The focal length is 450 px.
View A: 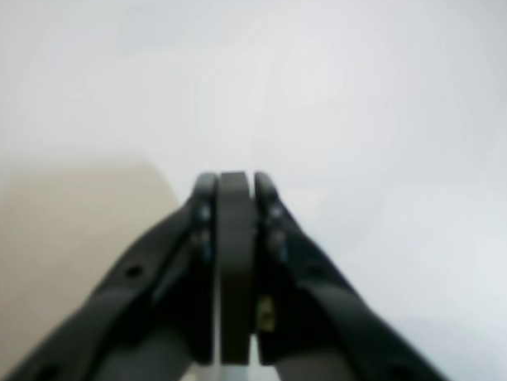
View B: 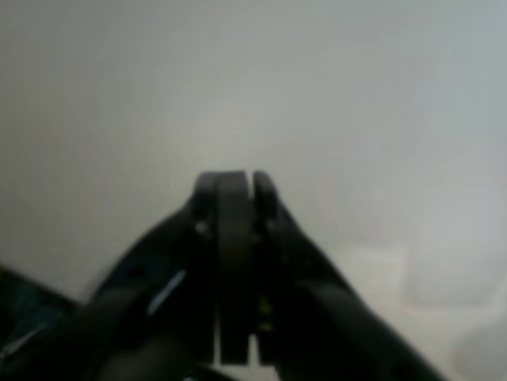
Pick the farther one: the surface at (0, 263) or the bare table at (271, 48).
bare table at (271, 48)
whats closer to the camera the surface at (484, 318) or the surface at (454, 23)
surface at (484, 318)
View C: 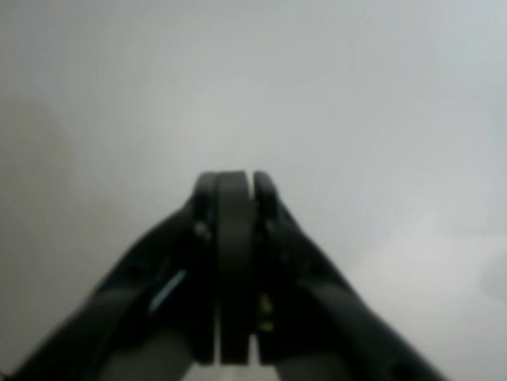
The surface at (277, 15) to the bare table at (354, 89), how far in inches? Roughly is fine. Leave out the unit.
2
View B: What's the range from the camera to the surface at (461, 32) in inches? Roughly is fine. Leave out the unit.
8
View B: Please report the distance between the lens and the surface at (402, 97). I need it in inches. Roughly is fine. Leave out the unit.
8
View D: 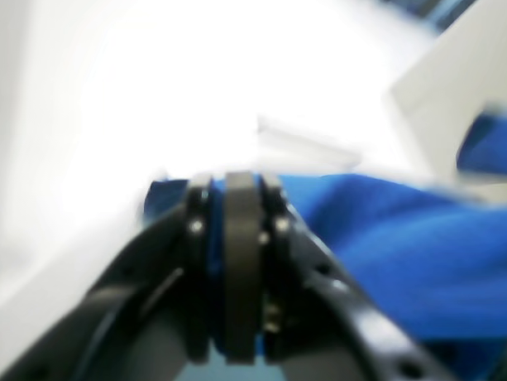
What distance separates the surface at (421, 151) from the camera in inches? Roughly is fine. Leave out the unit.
37
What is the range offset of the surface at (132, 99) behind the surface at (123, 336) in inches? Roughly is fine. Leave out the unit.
22
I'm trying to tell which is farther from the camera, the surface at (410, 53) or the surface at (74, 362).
surface at (410, 53)
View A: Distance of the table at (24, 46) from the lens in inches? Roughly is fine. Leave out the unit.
5
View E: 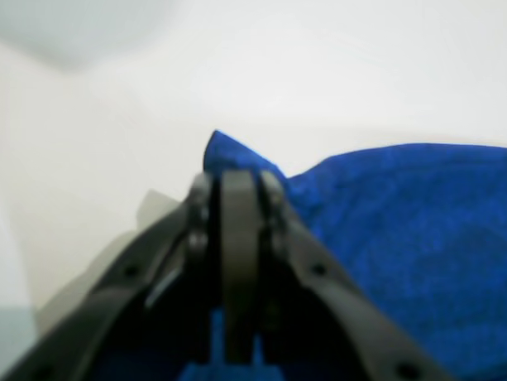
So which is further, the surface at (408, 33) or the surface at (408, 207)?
surface at (408, 33)
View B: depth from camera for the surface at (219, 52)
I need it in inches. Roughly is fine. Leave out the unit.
8
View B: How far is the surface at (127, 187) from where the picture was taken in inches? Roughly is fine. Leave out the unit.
7
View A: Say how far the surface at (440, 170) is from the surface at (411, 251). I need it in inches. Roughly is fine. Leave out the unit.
1
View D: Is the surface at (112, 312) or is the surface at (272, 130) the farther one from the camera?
surface at (272, 130)
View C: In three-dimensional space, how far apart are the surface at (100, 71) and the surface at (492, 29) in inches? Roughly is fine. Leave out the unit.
8
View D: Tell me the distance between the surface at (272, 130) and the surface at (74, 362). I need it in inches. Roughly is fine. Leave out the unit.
28
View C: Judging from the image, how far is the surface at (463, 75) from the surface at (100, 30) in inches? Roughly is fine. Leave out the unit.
7
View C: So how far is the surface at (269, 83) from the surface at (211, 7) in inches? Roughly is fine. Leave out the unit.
2
